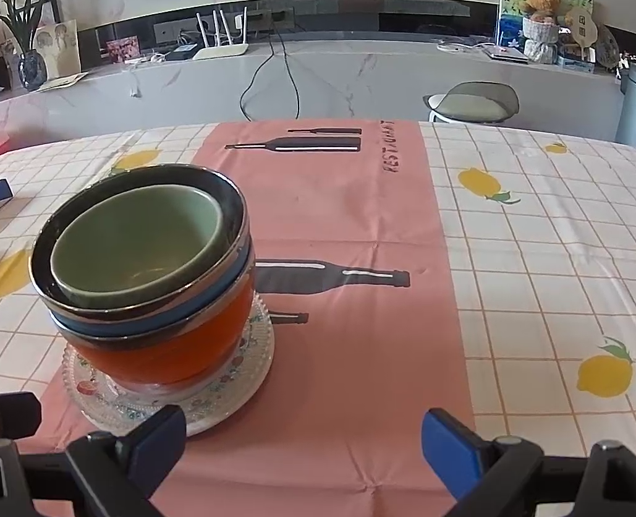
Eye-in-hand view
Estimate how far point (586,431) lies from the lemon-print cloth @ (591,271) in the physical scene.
176 millimetres
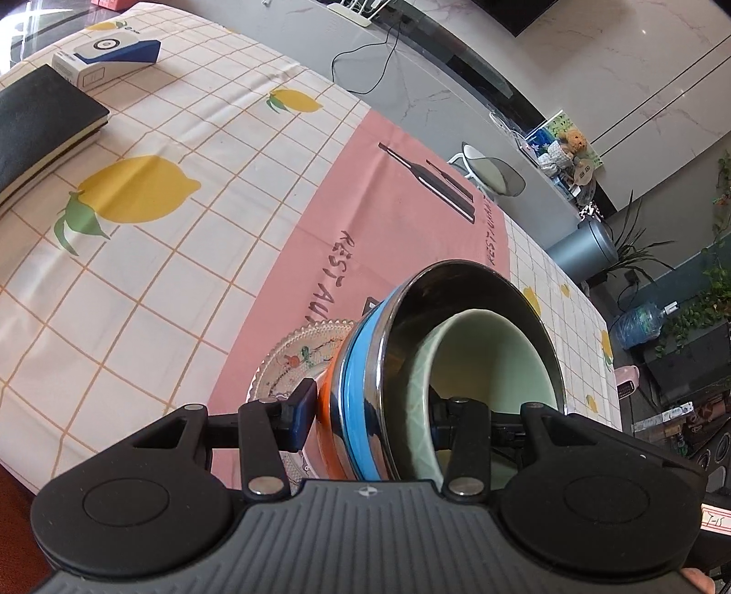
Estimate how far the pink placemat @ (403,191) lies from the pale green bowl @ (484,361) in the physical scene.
285 millimetres
